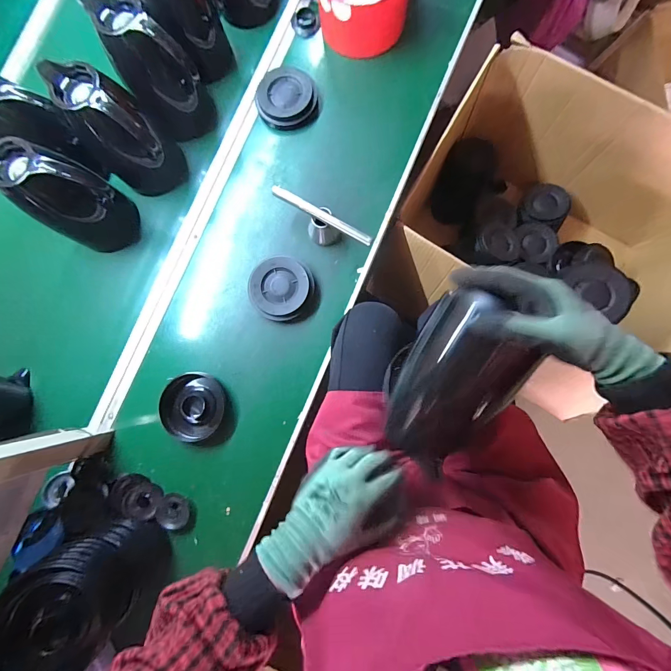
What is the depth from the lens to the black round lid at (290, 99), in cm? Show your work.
Edge pixels: (286, 66), (286, 131)
Physical size across the line of sight ≈ 12.8 cm
Size in the image = 131 - 66 = 65 px
Focal length ≈ 330 px
Distance = focal length * physical size / size in the image = 330 * 12.8 / 65 = 65.0 cm
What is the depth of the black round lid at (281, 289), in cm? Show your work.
Edge pixels: (247, 289), (315, 289)
Physical size across the line of sight ≈ 12.5 cm
Size in the image = 315 - 247 = 68 px
Distance = focal length * physical size / size in the image = 330 * 12.5 / 68 = 60.7 cm
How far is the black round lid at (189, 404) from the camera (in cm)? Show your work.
Edge pixels: (193, 372), (193, 444)
Physical size across the line of sight ≈ 13.1 cm
Size in the image = 444 - 372 = 72 px
Distance = focal length * physical size / size in the image = 330 * 13.1 / 72 = 60.0 cm
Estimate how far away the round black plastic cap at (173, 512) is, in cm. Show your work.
Edge pixels: (173, 493), (173, 532)
Physical size across the line of sight ≈ 6.9 cm
Size in the image = 532 - 493 = 39 px
Distance = focal length * physical size / size in the image = 330 * 6.9 / 39 = 58.4 cm
